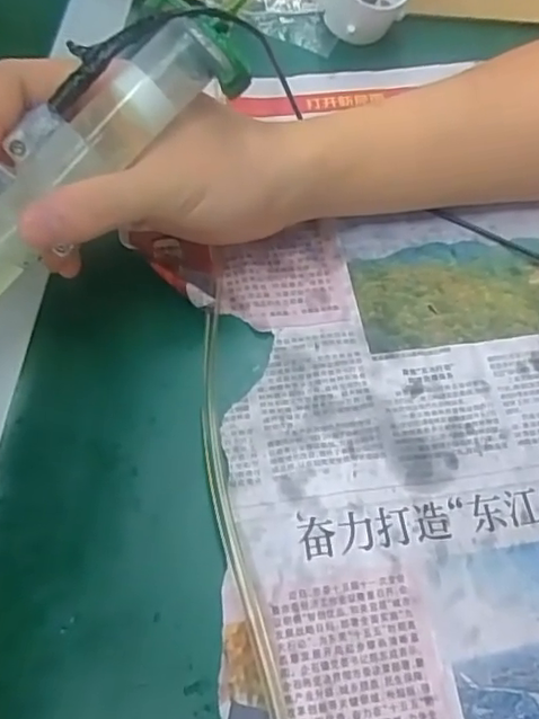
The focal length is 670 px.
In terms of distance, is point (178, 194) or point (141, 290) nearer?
point (178, 194)

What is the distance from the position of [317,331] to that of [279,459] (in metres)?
0.069

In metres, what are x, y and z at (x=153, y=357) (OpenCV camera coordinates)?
(-0.053, -0.001, 0.313)

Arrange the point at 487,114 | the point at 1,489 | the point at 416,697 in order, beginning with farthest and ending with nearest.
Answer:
the point at 487,114 → the point at 1,489 → the point at 416,697

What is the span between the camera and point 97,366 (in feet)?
1.029

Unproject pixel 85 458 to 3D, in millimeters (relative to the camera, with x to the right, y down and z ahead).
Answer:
(-79, 43, 294)

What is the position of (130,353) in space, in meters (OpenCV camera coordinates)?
(-0.064, -0.003, 0.315)

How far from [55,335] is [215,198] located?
0.102 m

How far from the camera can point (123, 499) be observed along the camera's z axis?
0.287m

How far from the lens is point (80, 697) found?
9.78 inches

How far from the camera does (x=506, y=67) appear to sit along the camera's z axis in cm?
33.9

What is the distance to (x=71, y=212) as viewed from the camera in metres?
0.254

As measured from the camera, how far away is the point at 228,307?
33.3 centimetres

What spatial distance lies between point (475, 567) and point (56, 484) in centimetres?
17.8

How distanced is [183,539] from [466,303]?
17.9 cm

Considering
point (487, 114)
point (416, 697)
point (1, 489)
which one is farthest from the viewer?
point (487, 114)

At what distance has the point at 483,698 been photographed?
0.250 metres

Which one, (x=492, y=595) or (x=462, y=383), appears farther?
(x=462, y=383)

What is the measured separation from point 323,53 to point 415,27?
2.49 inches

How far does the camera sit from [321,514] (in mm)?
278

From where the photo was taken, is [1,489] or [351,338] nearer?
[1,489]

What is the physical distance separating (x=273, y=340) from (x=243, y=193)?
7.2cm

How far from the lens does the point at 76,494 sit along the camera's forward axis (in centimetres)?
28.7
